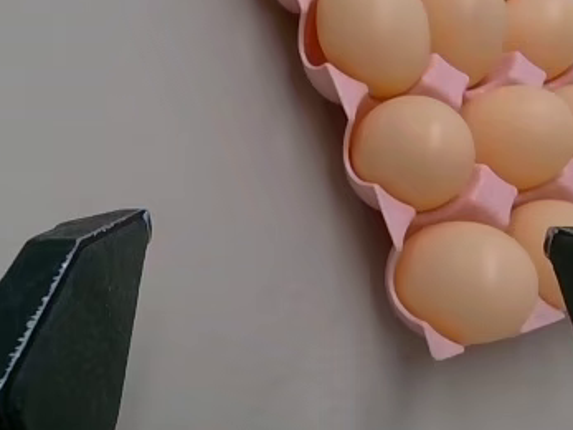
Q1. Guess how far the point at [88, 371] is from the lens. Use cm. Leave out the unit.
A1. 8

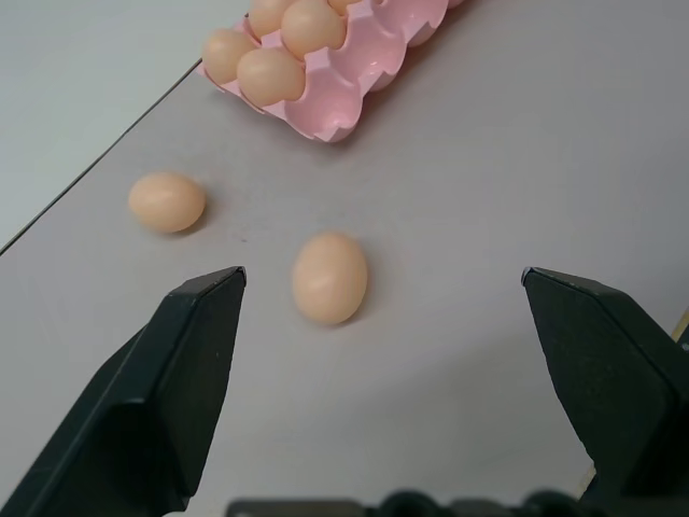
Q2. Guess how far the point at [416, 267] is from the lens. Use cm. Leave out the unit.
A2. 22

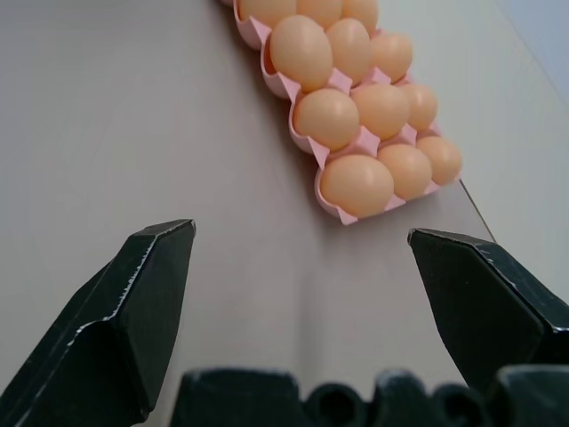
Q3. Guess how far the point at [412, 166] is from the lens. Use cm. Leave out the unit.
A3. 23

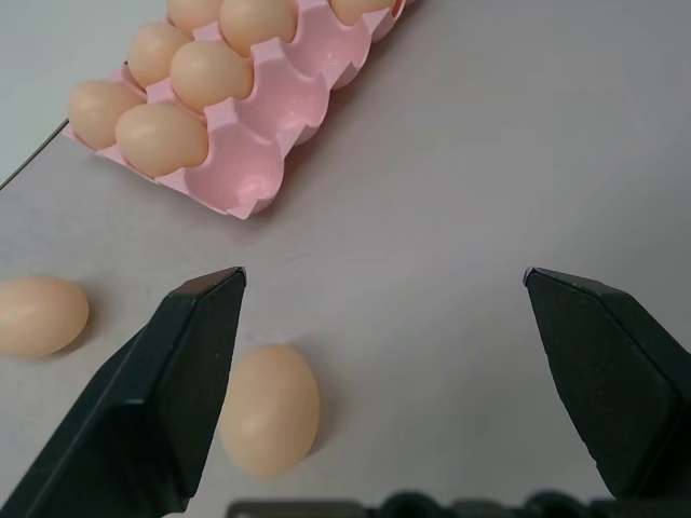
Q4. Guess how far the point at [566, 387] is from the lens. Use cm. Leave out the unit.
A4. 9

